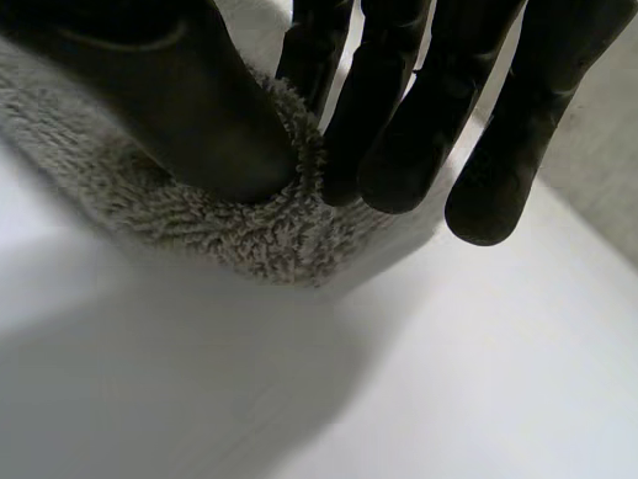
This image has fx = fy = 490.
the surface at (577, 126) z distance from camera (cm): 56.4
sensor-to-surface at (551, 152) distance (cm): 58.4
the surface at (590, 113) camera range (cm): 55.3
sensor-to-surface at (622, 196) distance (cm): 55.3
the surface at (573, 127) distance to camera (cm): 56.6
depth at the surface at (609, 150) (cm): 55.1
